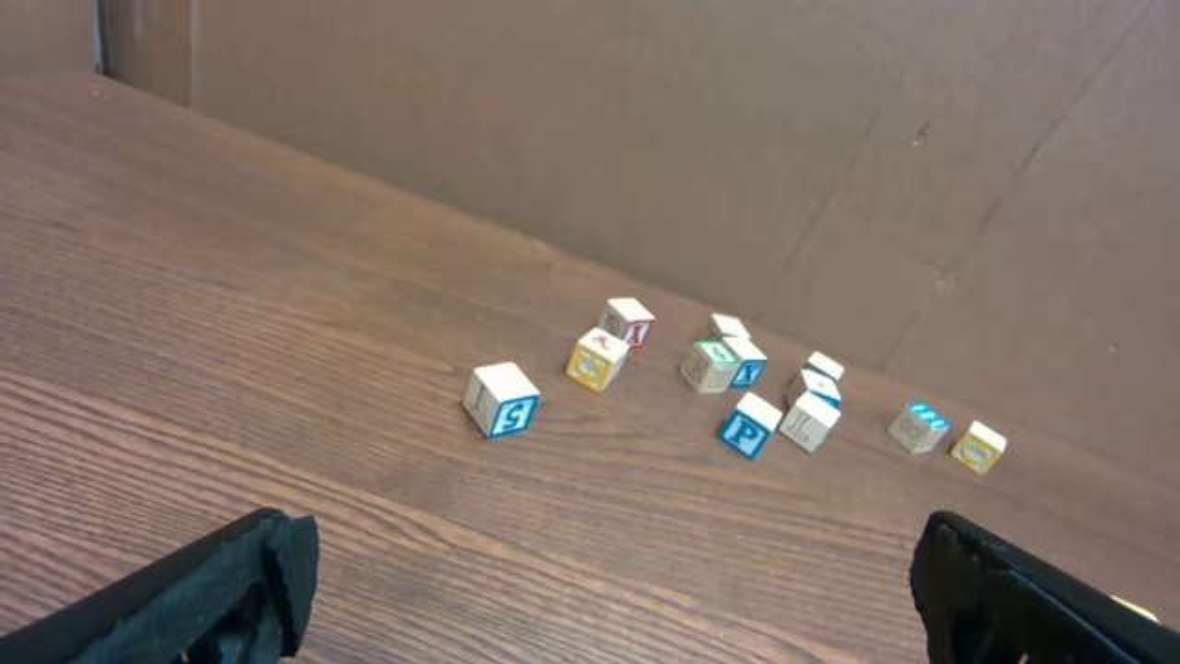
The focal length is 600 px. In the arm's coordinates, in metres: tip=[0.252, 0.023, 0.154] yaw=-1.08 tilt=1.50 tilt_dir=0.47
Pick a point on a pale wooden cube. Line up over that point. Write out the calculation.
Pale wooden cube: at (502, 399)
Going straight down, the gripper lands: below the picture
Error right in the picture ≈ -0.003 m
Error up in the picture ≈ 0.210 m
Picture right, in the arm's axes = (cos(yaw), sin(yaw)) = (cos(-1.08), sin(-1.08)) = (0.471, -0.882)
Picture up, in the arm's axes = (-sin(yaw), cos(yaw)) = (0.882, 0.471)
Move = error right × picture right + error up × picture up = -0.003 × (0.471, -0.882) + 0.210 × (0.882, 0.471) = (0.184, 0.102) m
New position = tip + move = (0.252, 0.023) + (0.184, 0.102) = (0.436, 0.125) m
Distance to move = √(0.184² + 0.102²) = 0.210 m
Already lined up (within 0.02 m)? 0.210 ≥ 0.02, so no
